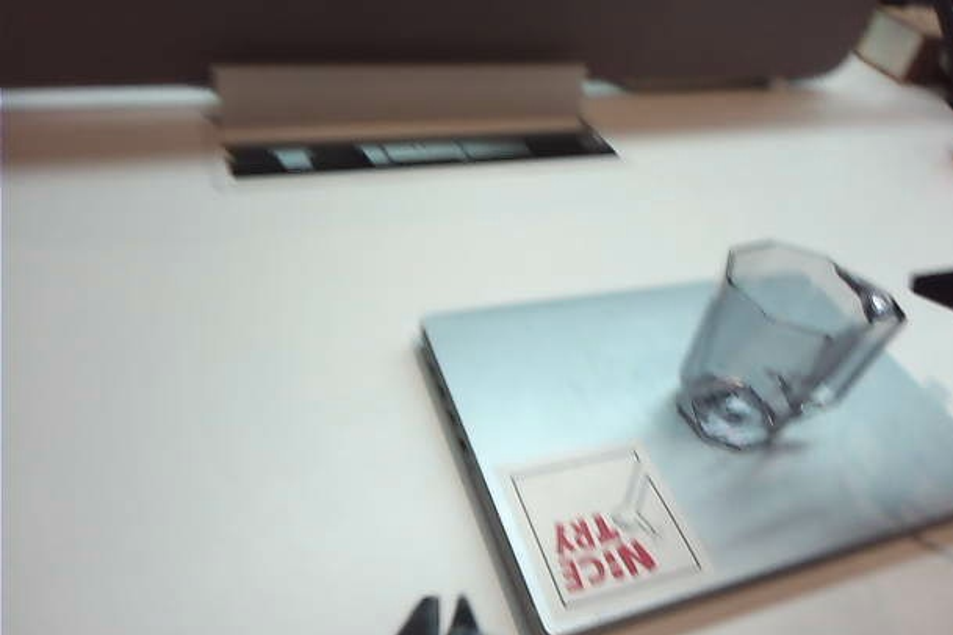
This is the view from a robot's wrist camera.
How far apart are the fingertips and the white sticker located at (601, 529)?

11.2 inches

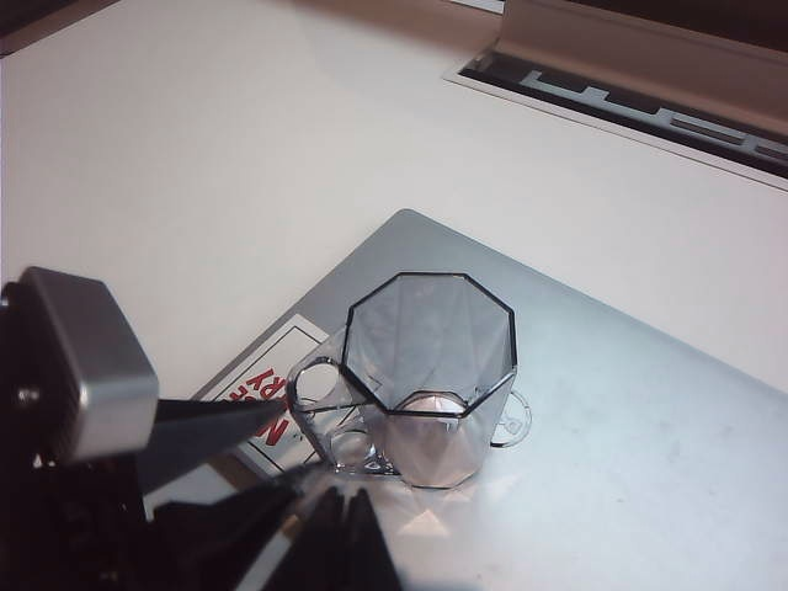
How far apart are the fingertips and the laptop located at (616, 468)?

10.1 inches

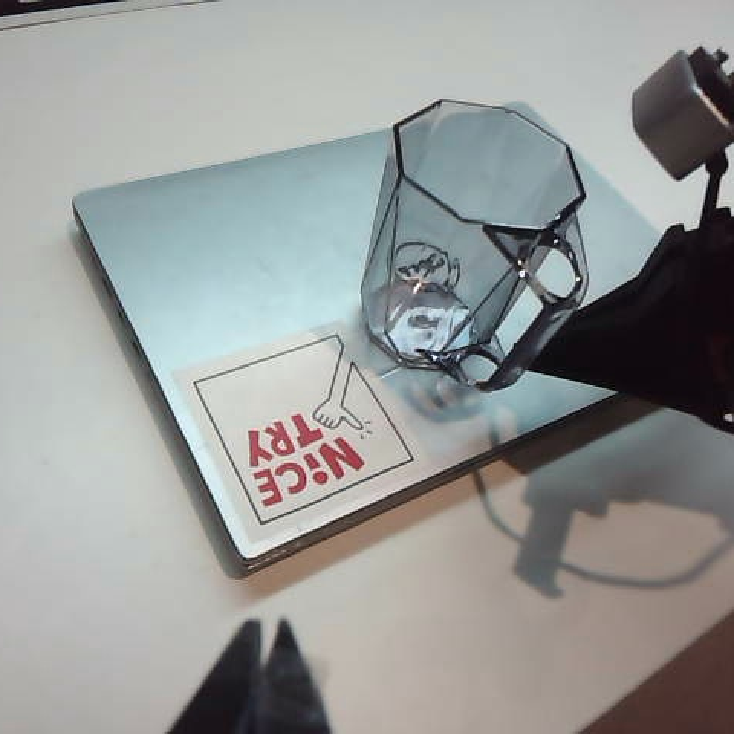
How far apart are the fingertips and the laptop located at (230, 243)?

11.9 inches

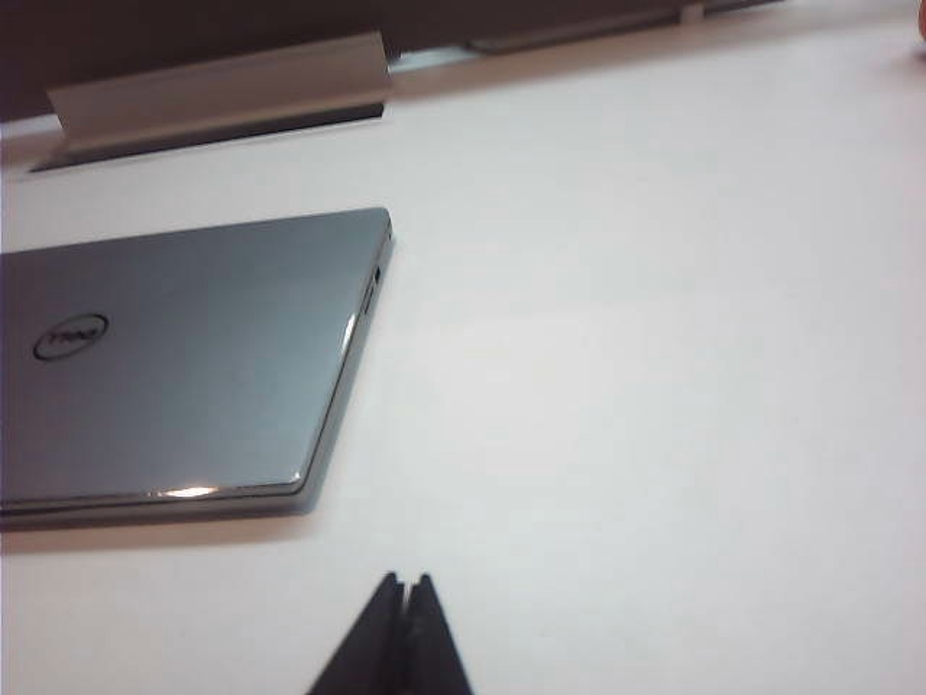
How far apart are the fingertips and the laptop?

10.4 inches

